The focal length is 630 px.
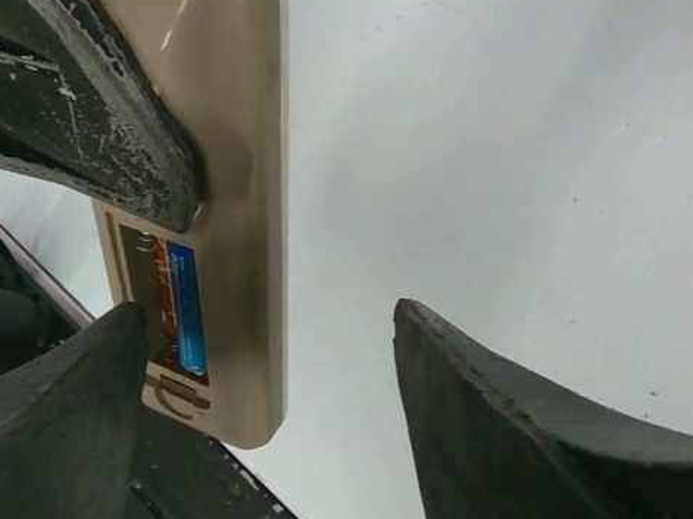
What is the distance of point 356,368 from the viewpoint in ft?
1.234

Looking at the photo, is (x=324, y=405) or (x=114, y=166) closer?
(x=114, y=166)

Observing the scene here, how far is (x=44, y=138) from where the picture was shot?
4.63 inches

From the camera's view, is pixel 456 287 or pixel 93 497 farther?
pixel 456 287

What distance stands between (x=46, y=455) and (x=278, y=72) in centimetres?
7.5

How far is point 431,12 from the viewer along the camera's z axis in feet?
1.364

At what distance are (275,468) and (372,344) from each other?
0.307ft

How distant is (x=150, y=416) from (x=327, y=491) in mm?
129

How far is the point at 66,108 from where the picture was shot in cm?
11.1

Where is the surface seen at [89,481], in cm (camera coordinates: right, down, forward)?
(-4.3, 3.7, 10.1)

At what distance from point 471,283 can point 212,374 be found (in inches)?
9.29

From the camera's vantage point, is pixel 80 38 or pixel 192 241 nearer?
pixel 80 38

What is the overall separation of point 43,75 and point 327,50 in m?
0.347

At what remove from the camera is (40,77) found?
109mm

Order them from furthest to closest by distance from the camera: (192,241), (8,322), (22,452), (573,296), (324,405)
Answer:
(8,322) > (324,405) > (573,296) > (192,241) > (22,452)

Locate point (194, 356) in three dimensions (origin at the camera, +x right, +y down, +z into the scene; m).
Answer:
(-0.038, 0.024, 0.153)

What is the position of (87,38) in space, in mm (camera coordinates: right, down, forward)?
(-44, -37, 102)

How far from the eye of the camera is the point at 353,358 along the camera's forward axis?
14.88 inches

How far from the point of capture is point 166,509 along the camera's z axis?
1.275ft

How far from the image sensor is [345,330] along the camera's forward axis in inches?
15.10

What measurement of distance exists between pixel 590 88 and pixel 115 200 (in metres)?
0.324

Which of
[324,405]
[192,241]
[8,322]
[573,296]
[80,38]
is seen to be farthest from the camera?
[8,322]

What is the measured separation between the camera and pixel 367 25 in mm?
429
